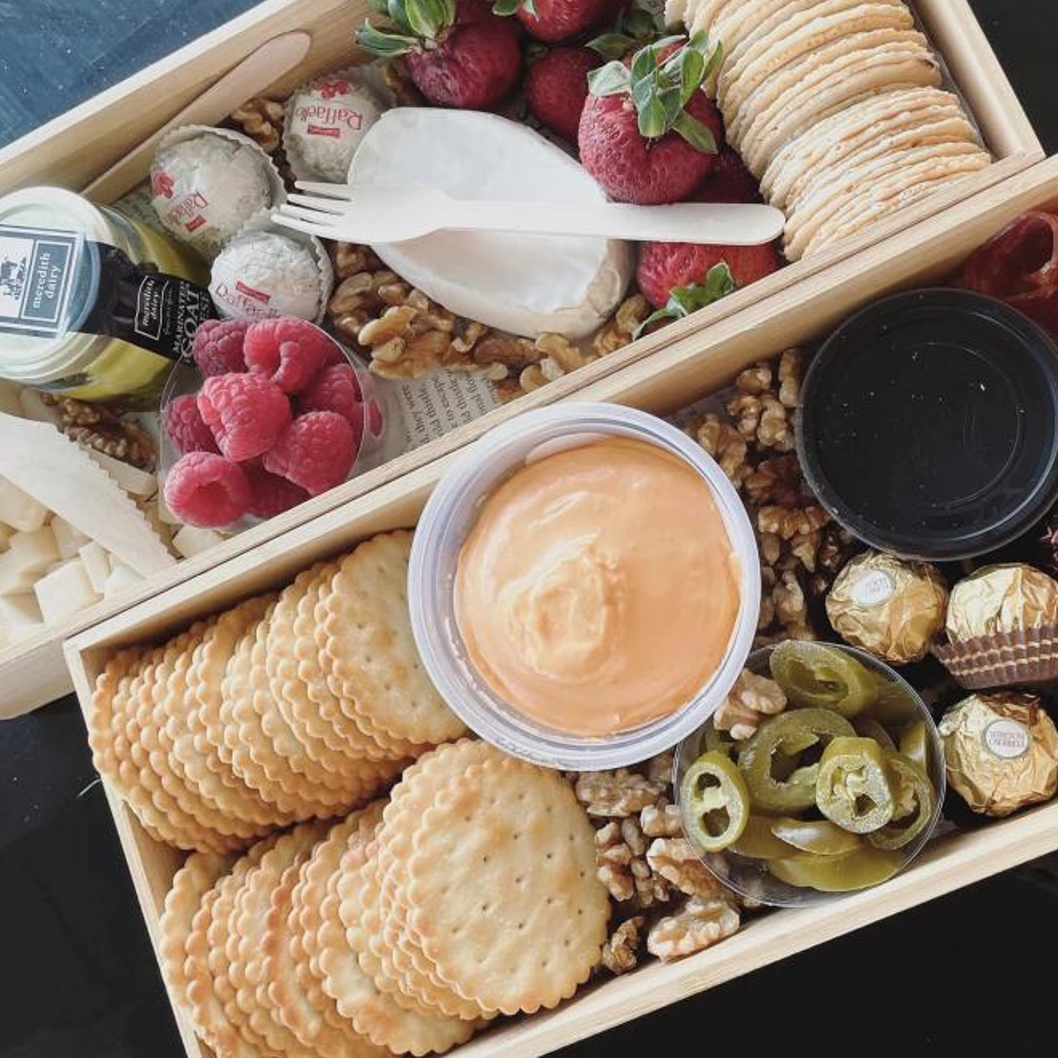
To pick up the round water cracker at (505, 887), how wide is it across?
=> 6 centimeters
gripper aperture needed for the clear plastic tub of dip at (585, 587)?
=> 9 centimeters
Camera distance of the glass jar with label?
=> 49 centimeters
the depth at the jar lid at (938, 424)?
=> 47 centimeters
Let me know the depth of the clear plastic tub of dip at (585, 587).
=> 44 centimeters
